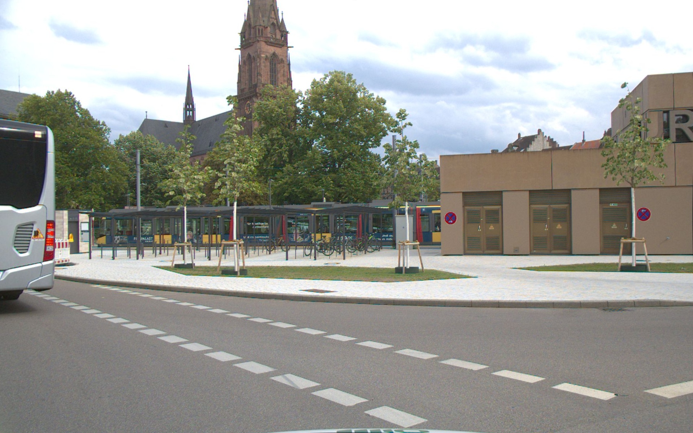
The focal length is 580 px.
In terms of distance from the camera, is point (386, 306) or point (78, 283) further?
point (78, 283)

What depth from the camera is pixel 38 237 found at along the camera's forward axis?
9.82 m

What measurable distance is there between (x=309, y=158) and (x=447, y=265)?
50.1 metres

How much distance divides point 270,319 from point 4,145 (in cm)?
518

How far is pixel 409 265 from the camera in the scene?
2441 centimetres

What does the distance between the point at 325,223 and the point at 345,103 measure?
34561mm

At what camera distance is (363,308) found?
10.9 m

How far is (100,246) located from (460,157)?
33.0m

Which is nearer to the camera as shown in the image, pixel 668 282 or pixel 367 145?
pixel 668 282

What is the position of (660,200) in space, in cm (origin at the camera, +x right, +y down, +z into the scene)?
(1339, -52, 2533)

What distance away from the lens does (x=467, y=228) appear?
27.7m

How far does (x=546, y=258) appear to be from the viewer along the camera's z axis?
24.7 m

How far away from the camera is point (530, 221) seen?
88.5ft

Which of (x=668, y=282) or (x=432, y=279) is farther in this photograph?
(x=432, y=279)

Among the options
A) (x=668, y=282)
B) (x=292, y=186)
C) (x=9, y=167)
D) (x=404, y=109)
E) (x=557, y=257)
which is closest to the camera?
(x=9, y=167)

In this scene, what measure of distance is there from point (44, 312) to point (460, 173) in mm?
20447

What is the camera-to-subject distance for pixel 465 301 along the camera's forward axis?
11.3 metres

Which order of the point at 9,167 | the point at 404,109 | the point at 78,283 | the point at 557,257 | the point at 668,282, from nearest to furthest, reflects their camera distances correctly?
the point at 9,167
the point at 668,282
the point at 78,283
the point at 404,109
the point at 557,257

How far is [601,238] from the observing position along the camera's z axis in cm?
2621

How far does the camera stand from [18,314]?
1017 cm

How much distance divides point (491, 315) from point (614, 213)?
1902cm

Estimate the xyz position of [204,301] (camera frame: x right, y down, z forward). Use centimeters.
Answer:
(-303, 173, 1198)

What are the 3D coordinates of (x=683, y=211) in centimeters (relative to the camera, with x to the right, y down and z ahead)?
(1426, -7, 2509)
